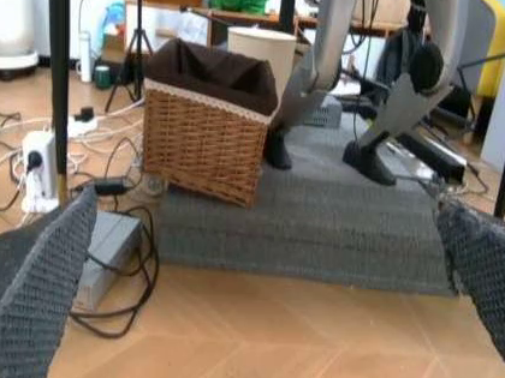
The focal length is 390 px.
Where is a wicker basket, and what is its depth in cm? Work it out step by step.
Position in the image: (208, 121)
Endpoints: (144, 105), (264, 136)
Size in the image = √((264 − 144)² + (136 − 105)²) = 124 px
Real size ≈ 28.6 cm
Distance from the camera = focal length × real size ÷ size in the image = 390 × 28.6 ÷ 124 = 90.0 cm
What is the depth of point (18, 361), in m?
0.076
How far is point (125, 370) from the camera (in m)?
0.693
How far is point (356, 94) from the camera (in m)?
2.192
